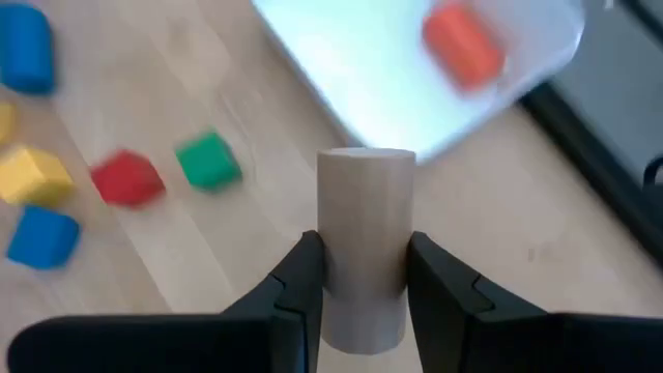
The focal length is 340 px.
- If the wrist camera rolled 180 degrees about its lens axis, on which side of the tan cylinder seen at (365, 175) would the small green cube seen at (205, 159) appear, left or right?
A. left B. right
- B
- After swapping the positions of the tan cylinder seen at (365, 175) and the red block seen at (125, 176) in an editor, which side of the red block seen at (125, 176) is the tan cylinder seen at (365, 175) on, left or right?
A. left B. right
- A
